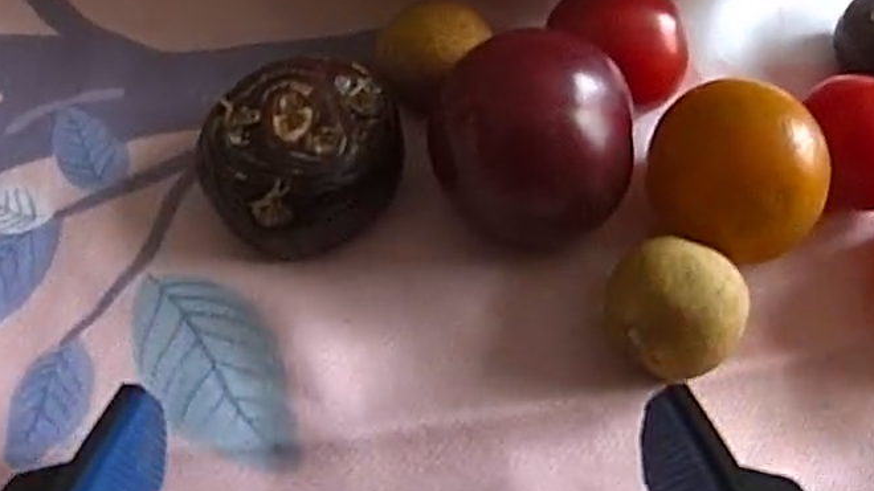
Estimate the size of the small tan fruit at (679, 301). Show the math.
Real size ≈ 2.4 cm
Endpoints: (634, 360), (718, 252)
Size in the image = √((718 - 634)² + (360 - 252)²) = 137 px
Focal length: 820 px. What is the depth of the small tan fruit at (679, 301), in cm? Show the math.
Depth = focal length · real size / size in the image = 820 · 2.4 / 137 = 14.4 cm
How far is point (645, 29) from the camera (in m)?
0.165
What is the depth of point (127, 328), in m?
0.150
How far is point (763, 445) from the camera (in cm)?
13.3
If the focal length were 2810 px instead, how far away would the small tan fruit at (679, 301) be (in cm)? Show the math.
Depth = focal length · real size / size in the image = 2810 · 2.4 / 137 = 49.2 cm
